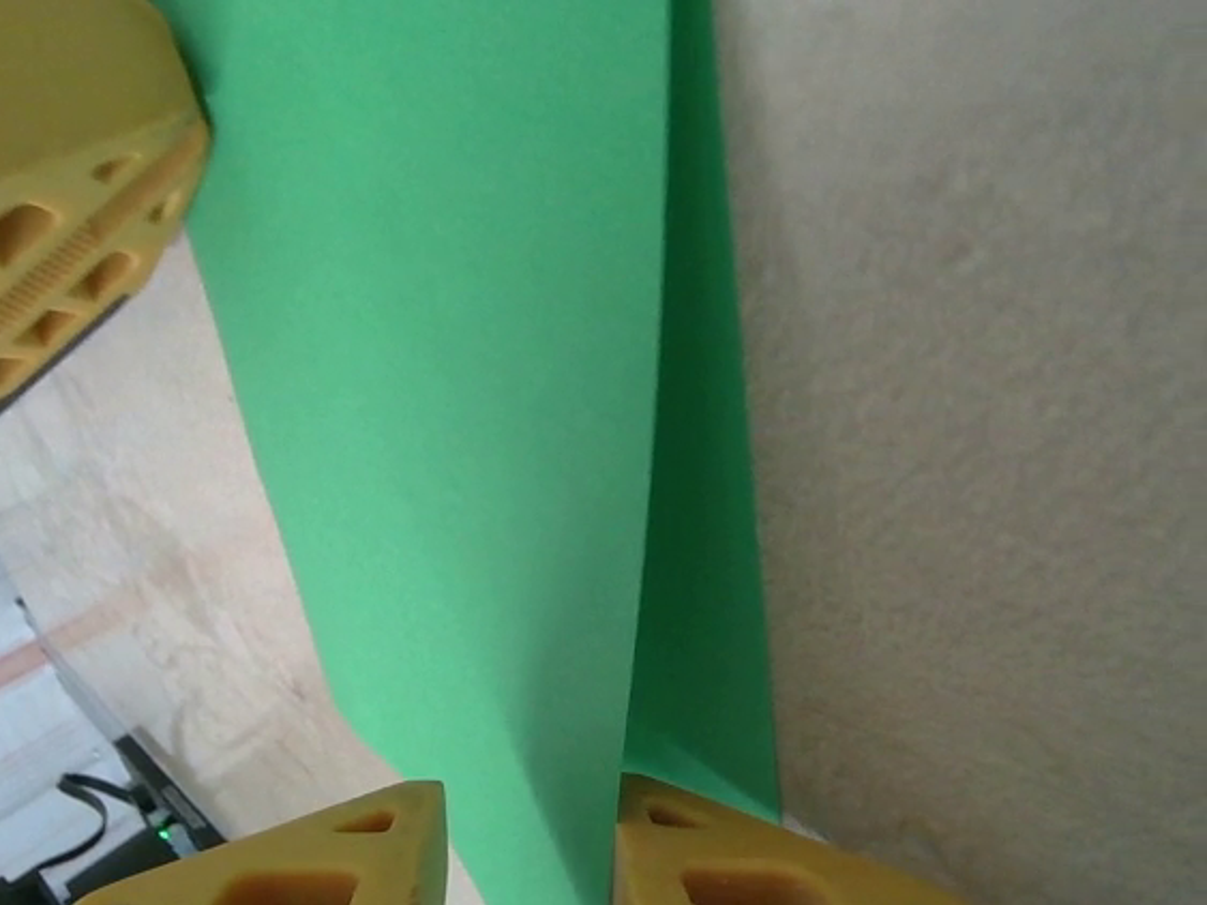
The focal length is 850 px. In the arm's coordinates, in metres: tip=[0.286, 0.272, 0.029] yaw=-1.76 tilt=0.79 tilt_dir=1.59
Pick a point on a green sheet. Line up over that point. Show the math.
Green sheet: at (429, 215)
Going straight down, the gripper lands at: (602, 746)
Error right in the image: about -0.029 m
Error up in the image: about 0.057 m
Image right, in the arm's axes = (cos(yaw), sin(yaw)) = (cos(-1.76), sin(-1.76)) = (-0.188, -0.982)
Image up, in the arm's axes = (-sin(yaw), cos(yaw)) = (0.982, -0.188)
Move = error right * image right + error up * image up = -0.029 * (-0.188, -0.982) + 0.057 * (0.982, -0.188) = (0.061, 0.018) m
New position = tip + move = (0.286, 0.272) + (0.061, 0.018) = (0.347, 0.290) m
Length of the move = sqrt(0.061^2 + 0.018^2) = 0.064 m
Lined up to begin with (within 0.02 m)? 0.064 >= 0.02, so no
